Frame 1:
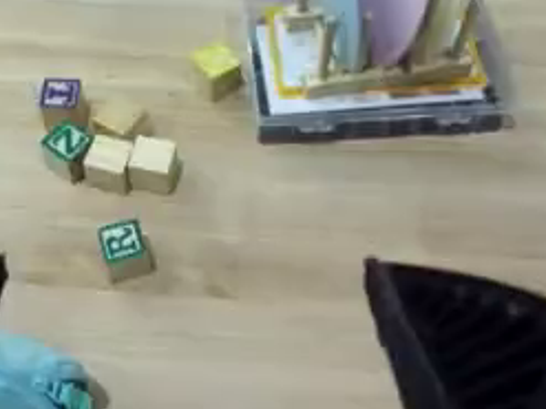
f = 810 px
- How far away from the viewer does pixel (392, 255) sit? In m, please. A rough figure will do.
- The camera is 0.59 m from pixel (392, 255).
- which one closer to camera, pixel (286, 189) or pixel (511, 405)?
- It looks like pixel (511, 405) is nearer.
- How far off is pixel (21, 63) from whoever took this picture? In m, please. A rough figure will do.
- 0.66 m.
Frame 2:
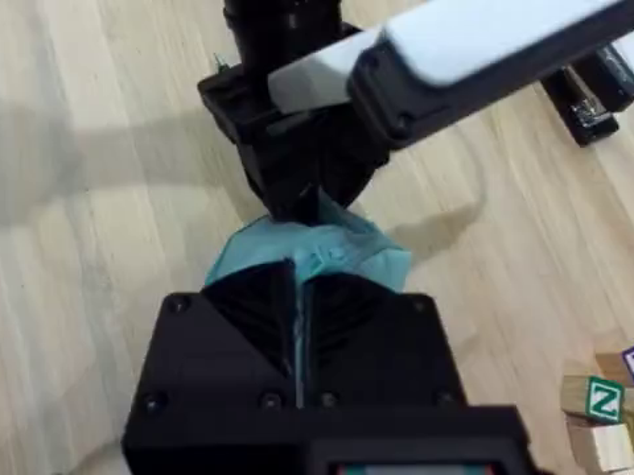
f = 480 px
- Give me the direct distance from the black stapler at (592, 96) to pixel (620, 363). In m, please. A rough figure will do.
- Looks like 0.24 m.
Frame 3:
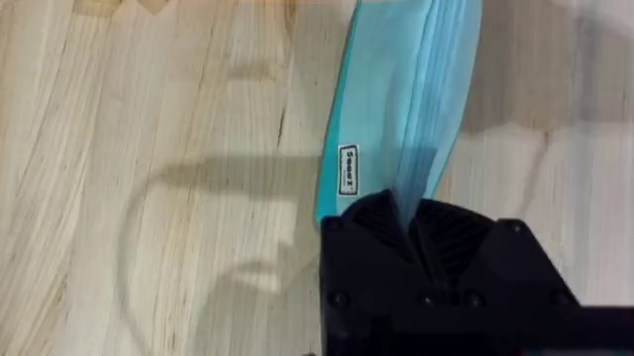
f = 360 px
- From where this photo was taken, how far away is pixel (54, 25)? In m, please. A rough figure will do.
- The depth is 0.28 m.
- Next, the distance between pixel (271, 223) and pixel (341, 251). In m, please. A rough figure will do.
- 0.15 m or so.
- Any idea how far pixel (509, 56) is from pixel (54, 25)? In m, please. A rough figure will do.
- Estimated: 0.36 m.
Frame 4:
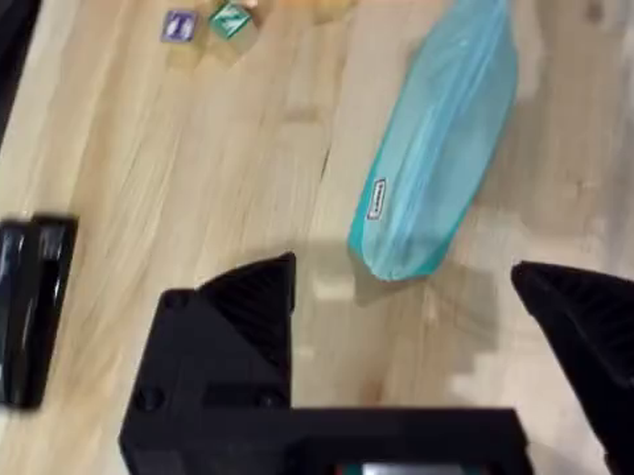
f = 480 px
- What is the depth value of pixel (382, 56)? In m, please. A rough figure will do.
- Roughly 0.44 m from the viewpoint.
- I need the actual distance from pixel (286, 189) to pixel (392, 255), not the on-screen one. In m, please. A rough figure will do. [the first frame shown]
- I'd say 0.09 m.
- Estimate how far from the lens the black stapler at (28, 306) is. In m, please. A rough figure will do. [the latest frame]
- Around 0.40 m.
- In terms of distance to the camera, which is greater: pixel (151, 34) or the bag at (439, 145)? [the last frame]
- Pixel (151, 34), I'd say.
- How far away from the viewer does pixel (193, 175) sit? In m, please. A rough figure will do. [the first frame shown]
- 0.61 m, roughly.
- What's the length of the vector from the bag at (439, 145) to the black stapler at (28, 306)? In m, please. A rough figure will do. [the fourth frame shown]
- Just about 0.36 m.
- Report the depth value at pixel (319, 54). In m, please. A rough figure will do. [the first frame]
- Depth: 0.58 m.
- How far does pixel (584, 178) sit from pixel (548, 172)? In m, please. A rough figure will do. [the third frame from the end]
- Somewhere around 0.04 m.
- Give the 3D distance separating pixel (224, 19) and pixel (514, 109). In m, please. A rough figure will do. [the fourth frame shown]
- Somewhere around 0.26 m.
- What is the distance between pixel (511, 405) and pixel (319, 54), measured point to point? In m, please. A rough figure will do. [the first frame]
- Approximately 0.47 m.
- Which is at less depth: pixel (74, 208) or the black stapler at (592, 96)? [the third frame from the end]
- Pixel (74, 208), it seems.
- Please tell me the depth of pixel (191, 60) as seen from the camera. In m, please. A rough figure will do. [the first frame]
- Depth: 0.63 m.
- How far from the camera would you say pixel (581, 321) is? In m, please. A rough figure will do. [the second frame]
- I'd say 0.43 m.
